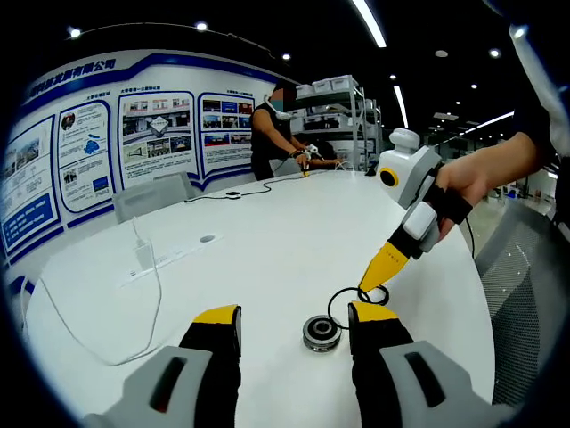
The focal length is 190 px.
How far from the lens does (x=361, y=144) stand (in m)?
2.88

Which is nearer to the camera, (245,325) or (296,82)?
(245,325)

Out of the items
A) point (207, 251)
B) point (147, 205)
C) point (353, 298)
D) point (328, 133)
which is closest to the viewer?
point (353, 298)

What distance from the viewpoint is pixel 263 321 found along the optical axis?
21.0 centimetres

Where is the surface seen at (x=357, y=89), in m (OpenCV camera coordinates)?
(0.979, -1.916, 2.203)

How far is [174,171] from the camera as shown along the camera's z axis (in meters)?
1.79

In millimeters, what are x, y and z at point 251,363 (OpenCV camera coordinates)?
(-42, 151, 151)

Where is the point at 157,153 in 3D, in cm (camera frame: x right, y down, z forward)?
(-144.5, -69.5, 155.9)

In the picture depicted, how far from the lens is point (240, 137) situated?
244.4cm

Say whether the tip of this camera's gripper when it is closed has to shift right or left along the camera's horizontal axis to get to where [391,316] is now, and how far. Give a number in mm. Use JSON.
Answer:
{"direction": "right", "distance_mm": 49}

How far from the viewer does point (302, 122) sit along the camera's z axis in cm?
252.7

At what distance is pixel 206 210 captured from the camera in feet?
2.29

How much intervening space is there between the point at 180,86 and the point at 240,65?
1056 mm

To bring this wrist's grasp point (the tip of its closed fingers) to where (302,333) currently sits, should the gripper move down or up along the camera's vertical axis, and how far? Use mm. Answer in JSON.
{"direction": "down", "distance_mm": 74}

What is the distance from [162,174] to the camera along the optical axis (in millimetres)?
1678

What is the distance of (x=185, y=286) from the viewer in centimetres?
27.1

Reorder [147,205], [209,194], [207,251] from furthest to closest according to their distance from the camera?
[209,194] > [147,205] > [207,251]

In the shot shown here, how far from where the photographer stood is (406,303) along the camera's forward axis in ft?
0.68

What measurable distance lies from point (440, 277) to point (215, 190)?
8.205 feet

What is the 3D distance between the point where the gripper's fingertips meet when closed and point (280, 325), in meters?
0.11

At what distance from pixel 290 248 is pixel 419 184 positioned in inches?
10.85

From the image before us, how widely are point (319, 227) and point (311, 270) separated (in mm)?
182

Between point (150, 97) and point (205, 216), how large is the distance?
1.86 m

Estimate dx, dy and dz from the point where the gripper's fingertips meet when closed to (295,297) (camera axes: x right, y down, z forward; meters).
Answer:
(0.001, 0.053, 0.134)

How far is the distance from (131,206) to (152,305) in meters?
0.76

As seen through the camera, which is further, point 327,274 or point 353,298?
point 327,274

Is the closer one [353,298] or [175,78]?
[353,298]
